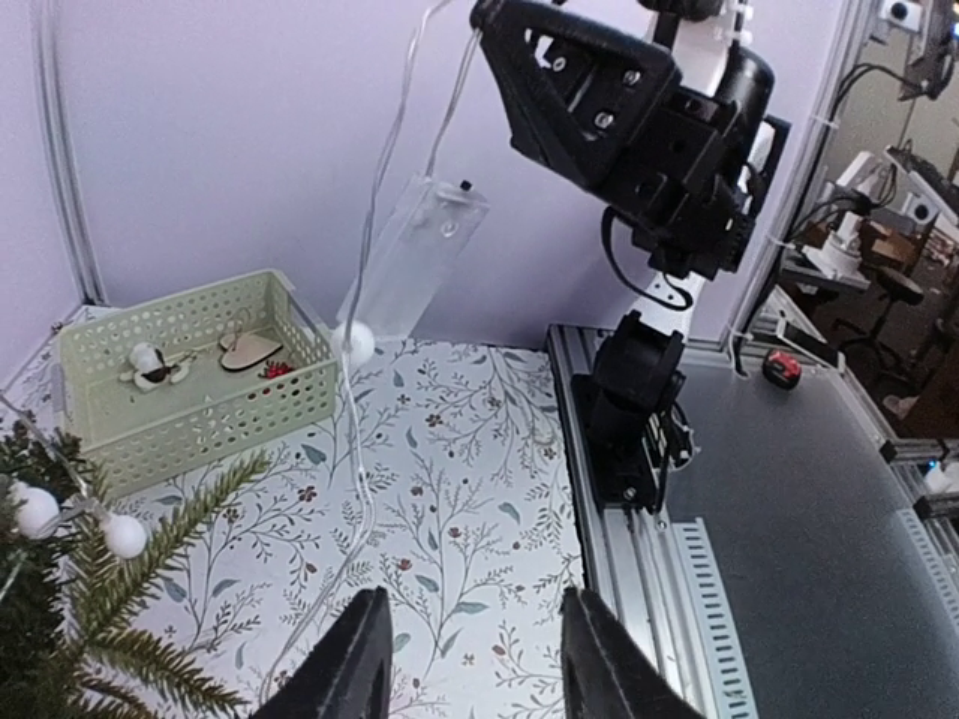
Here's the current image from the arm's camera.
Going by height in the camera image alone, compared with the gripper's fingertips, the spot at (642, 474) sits higher.
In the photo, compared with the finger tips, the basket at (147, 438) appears higher.
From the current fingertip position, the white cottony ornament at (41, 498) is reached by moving 13 cm to the left, 0 cm up and 2 cm forward.
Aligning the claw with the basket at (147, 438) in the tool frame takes 29 cm to the left and 15 cm down.
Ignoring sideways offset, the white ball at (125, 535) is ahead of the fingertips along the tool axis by 4 cm.
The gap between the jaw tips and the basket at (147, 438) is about 42 cm.
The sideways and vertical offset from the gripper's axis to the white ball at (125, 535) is 12 cm to the left and 3 cm down.
